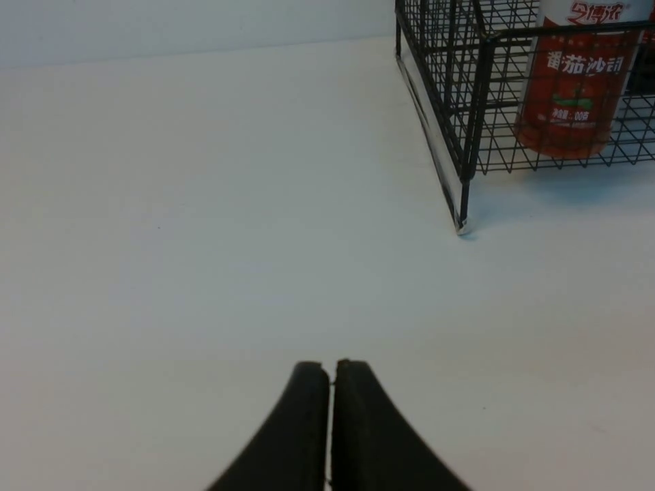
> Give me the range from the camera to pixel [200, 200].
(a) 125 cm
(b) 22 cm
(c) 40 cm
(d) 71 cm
c
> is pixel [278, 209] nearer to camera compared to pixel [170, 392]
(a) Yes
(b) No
b
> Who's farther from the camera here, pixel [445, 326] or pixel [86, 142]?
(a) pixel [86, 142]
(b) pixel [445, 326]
a
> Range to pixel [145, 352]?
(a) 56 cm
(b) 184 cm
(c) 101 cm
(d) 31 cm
d
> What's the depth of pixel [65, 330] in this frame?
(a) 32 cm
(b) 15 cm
a
